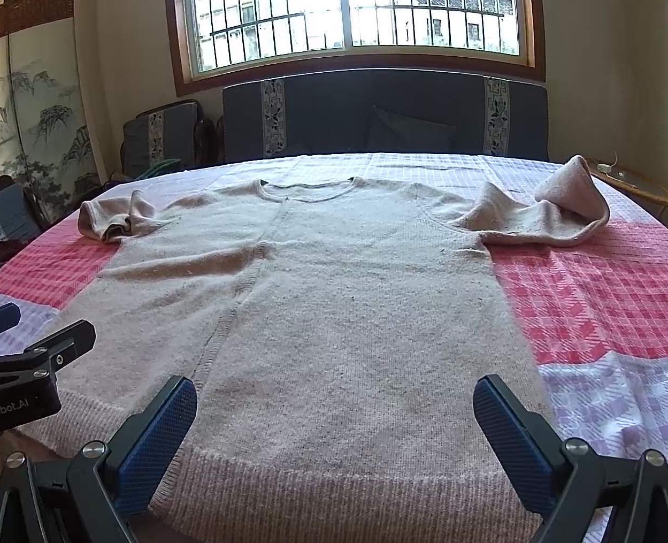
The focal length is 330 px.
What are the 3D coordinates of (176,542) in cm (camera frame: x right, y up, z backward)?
(-8.5, -14.3, -11.7)

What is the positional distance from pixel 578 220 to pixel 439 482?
404mm

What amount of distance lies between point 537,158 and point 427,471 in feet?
4.954

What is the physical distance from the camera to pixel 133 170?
1621 millimetres

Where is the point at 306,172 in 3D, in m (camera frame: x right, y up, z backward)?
(-0.054, 0.194, -0.627)

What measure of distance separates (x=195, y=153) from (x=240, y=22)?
906 millimetres

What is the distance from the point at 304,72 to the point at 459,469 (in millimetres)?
1739

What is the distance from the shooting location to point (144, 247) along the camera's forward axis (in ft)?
1.303

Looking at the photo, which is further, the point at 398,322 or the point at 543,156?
the point at 543,156

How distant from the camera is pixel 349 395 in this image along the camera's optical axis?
0.190 metres

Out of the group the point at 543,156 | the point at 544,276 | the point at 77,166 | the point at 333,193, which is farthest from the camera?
the point at 77,166

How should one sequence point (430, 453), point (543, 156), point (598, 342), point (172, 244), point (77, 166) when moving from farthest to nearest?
point (77, 166)
point (543, 156)
point (172, 244)
point (598, 342)
point (430, 453)

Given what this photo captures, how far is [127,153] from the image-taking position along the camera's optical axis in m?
1.603

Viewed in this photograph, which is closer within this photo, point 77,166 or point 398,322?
point 398,322

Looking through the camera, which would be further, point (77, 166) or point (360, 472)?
point (77, 166)

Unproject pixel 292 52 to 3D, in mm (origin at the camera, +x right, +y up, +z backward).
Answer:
(-241, 1263, -1595)

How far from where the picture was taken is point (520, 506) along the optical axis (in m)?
0.113

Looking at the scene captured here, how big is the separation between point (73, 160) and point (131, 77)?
647 millimetres

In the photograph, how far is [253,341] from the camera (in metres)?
0.235

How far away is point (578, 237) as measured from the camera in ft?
1.051

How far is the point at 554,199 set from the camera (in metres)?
0.399

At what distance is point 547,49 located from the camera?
1.100m

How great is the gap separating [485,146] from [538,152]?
26.3 cm
